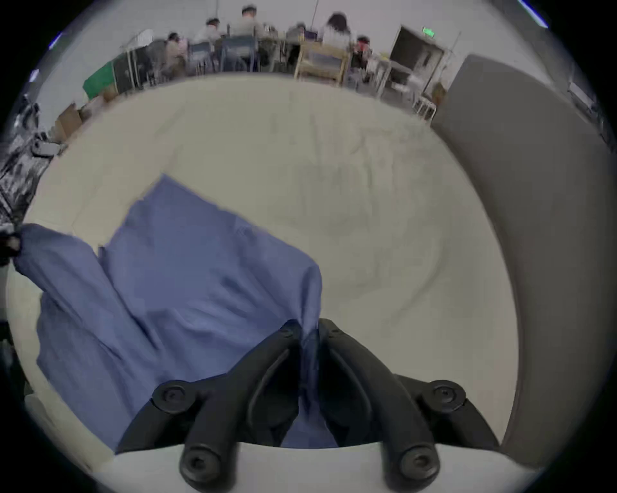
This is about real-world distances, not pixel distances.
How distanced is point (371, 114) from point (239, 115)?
1.462 ft

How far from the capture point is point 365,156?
13.57 inches

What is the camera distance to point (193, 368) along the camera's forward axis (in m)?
0.11

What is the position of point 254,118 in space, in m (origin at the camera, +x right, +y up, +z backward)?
(-0.129, 0.309, -0.357)

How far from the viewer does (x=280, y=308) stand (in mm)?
144

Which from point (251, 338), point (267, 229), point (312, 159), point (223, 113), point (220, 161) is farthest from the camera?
point (223, 113)

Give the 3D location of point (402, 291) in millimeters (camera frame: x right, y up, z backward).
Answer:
(125, -59, -220)

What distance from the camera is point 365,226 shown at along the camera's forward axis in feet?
0.84

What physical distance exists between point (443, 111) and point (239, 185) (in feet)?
3.15

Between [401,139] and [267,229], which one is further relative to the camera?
[401,139]

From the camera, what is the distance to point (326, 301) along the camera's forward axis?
199 mm

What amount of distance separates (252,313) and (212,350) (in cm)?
4.7

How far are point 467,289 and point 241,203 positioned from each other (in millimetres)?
400

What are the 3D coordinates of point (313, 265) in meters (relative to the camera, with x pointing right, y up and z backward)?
(0.005, -0.021, -0.201)

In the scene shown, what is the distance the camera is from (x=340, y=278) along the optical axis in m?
0.21

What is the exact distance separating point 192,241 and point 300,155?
0.24 meters

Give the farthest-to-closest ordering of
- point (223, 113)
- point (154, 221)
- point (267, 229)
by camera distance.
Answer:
point (223, 113) → point (267, 229) → point (154, 221)

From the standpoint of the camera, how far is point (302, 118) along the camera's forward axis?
38.6cm

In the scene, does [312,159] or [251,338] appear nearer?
[251,338]

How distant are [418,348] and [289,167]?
0.33 meters

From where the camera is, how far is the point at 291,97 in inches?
18.34

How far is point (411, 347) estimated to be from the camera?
7.32 inches

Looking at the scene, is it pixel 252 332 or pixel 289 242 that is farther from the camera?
pixel 289 242
